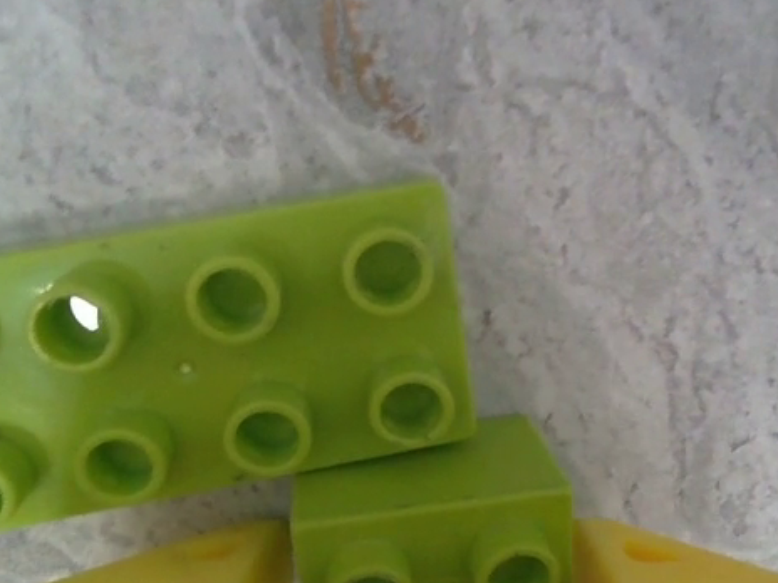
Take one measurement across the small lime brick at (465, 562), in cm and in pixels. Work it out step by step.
Physical size: about 3.2 cm
Edges: (295, 562), (570, 562)
Size in pixels = 570 - 295 = 275 px
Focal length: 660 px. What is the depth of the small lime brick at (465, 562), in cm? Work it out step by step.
Distance from the camera = focal length * physical size / size in pixels = 660 * 3.2 / 275 = 7.7 cm
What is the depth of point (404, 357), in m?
0.075
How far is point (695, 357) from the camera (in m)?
0.092
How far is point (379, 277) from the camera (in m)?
0.072
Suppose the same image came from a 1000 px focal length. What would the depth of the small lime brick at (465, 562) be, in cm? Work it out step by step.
Distance from the camera = focal length * physical size / size in pixels = 1000 * 3.2 / 275 = 11.6 cm
